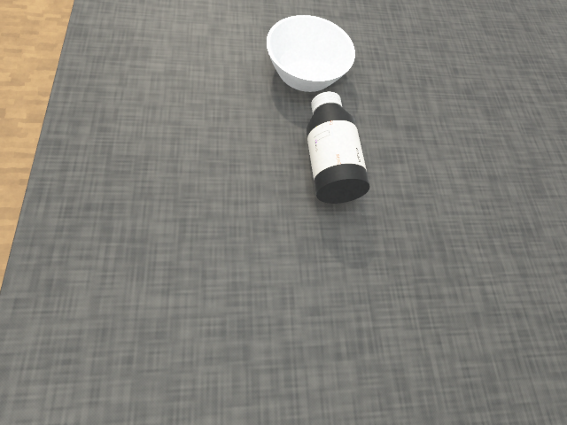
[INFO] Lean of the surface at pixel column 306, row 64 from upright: 90°
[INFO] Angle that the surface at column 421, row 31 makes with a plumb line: 90°
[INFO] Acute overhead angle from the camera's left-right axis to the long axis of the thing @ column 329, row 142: 84°
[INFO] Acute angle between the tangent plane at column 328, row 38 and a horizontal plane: 65°
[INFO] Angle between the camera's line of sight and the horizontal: 64°
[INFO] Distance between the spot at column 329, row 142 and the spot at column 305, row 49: 165 mm
